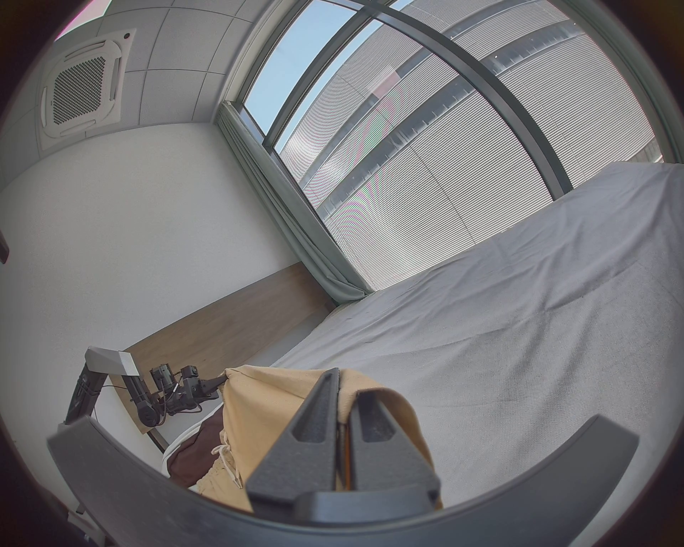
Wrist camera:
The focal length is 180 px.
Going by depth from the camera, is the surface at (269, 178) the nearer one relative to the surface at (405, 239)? no
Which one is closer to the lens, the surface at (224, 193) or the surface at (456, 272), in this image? the surface at (456, 272)
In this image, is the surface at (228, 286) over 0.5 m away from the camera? yes
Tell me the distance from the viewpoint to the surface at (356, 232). about 1.27 m
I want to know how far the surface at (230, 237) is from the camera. about 1.21 m
